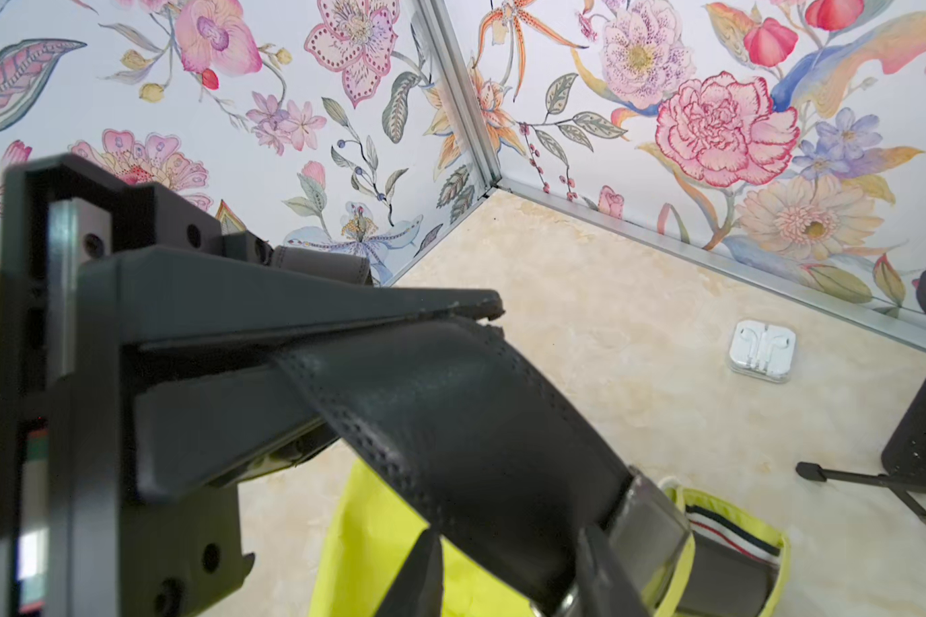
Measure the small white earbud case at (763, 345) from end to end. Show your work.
Actual span ≈ 5.8 cm
Edge pixels: (756, 377), (768, 323)
Span in pixels = √((768 − 756)² + (377 − 323)²) = 55 px
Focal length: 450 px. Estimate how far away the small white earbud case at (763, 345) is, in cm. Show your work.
Distance from the camera = focal length × actual span / span in pixels = 450 × 5.8 / 55 = 47.5 cm
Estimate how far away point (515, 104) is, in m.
0.711
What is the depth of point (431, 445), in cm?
8.5
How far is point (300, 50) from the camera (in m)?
0.606
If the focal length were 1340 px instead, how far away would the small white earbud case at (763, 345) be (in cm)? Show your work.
Distance from the camera = focal length × actual span / span in pixels = 1340 × 5.8 / 55 = 141.3 cm
